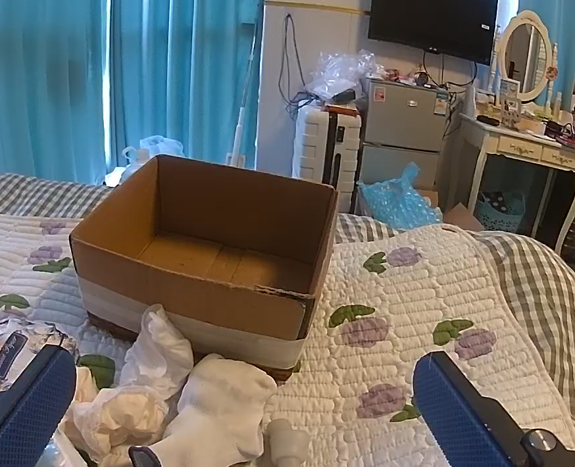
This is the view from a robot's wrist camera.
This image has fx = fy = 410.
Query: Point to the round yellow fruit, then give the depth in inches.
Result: not found
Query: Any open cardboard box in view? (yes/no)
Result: yes
